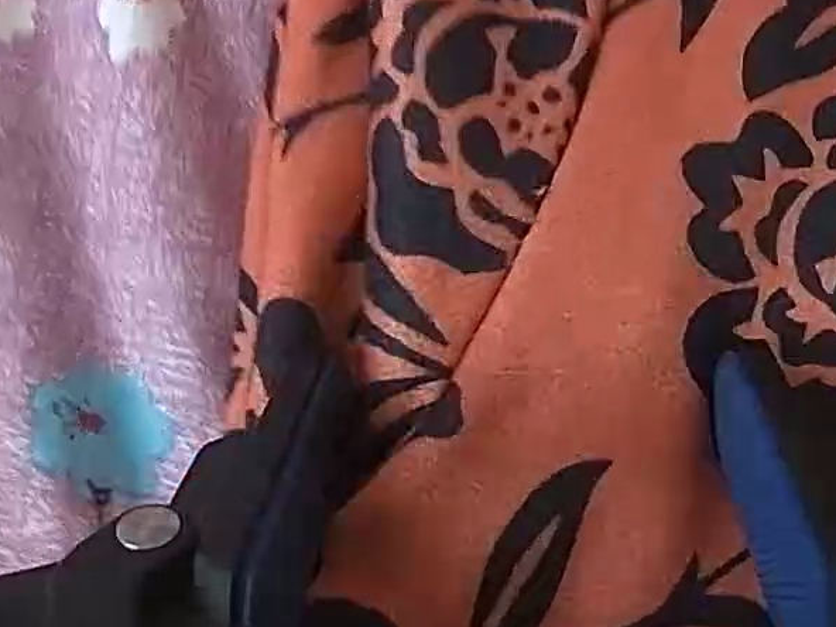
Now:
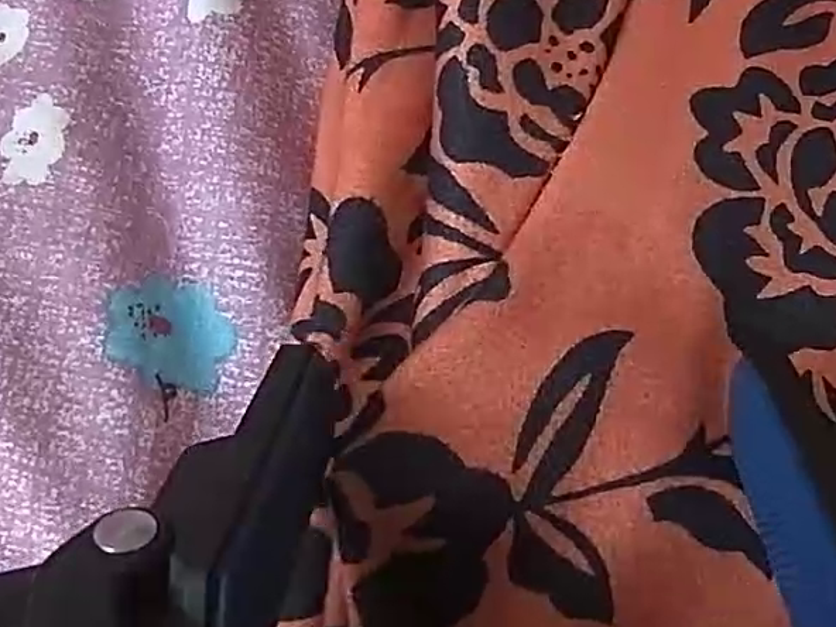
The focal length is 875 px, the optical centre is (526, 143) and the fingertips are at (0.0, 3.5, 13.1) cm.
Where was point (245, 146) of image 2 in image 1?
[173, 208]
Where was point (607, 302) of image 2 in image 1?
[579, 426]
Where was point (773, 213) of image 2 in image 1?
[767, 304]
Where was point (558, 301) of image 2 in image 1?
[519, 431]
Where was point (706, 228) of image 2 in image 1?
[696, 326]
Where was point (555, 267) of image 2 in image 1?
[516, 388]
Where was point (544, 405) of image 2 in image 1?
[504, 561]
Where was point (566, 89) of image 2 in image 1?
[527, 154]
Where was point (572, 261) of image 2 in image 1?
[536, 379]
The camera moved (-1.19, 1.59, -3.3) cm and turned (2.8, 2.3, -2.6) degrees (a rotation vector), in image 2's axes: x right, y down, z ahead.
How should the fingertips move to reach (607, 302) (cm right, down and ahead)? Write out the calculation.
Same point in image 1: (579, 426)
Lens distortion: small
Corrected for the turn = (579, 426) rotated by (-2.8, -2.3, 2.6) degrees = (530, 475)
Disparity in y = 475 - 302 = 173 px
Pixels from centre = 475 - 143 = 332 px
Depth = (focal length * move down - pixels from centre * move ahead) / disparity = (875 * 1.59 - 332 * (-3.3)) / 173 = (1391.25 - (-1095.6)) / 173 = 2486.85 / 173 = 14.4 cm
Right of the camera = (x - centre x) * depth / focal length = (607 - 526) * 14.4 / 875 = 1.3 cm
Down from the camera = (y - centre y) * depth / focal length = (302 - 143) * 14.4 / 875 = 2.6 cm
Offset = (right, down, depth) - fingertips = (1.3, 2.6, 14.4) - (0.0, 3.5, 13.1) = (1.3, -0.9, 1.3) cm
Between the fingers? maybe
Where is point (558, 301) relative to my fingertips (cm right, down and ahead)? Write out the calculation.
Same point in image 1: (519, 431)
Lens distortion: small
Corrected for the turn = (519, 431) rotated by (-2.8, -2.3, 2.6) degrees = (469, 478)
Disparity in y = 478 - 301 = 177 px
Pixels from centre = 478 - 143 = 335 px
Depth = (focal length * move down - pixels from centre * move ahead) / disparity = (875 * 1.59 - 335 * (-3.3)) / 177 = (1391.25 - (-1105.5)) / 177 = 2496.75 / 177 = 14.1 cm
Right of the camera = (x - centre x) * depth / focal length = (558 - 526) * 14.1 / 875 = 0.5 cm
Down from the camera = (y - centre y) * depth / focal length = (301 - 143) * 14.1 / 875 = 2.5 cm
Offset = (right, down, depth) - fingertips = (0.5, 2.5, 14.1) - (0.0, 3.5, 13.1) = (0.5, -1.0, 1.0) cm
Between the fingers? maybe
